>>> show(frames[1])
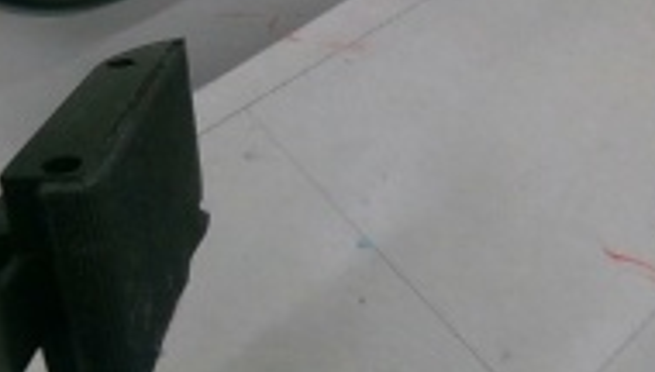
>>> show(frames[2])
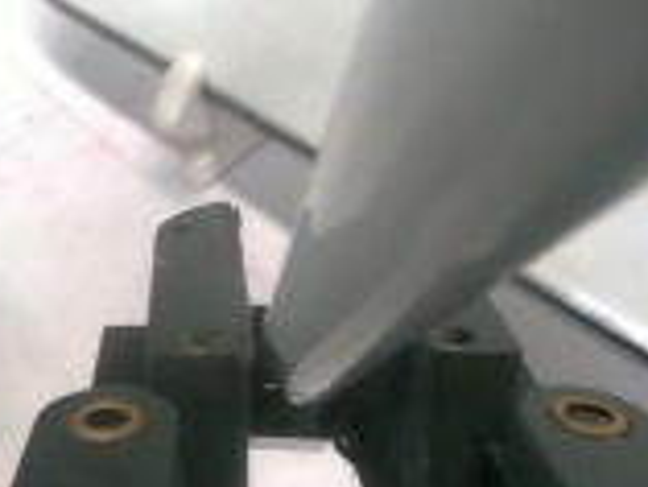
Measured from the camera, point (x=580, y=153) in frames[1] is 168 millimetres away.
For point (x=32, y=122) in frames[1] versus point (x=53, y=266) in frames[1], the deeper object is point (x=32, y=122) in frames[1].
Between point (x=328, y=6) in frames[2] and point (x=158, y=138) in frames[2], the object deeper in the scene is point (x=158, y=138) in frames[2].
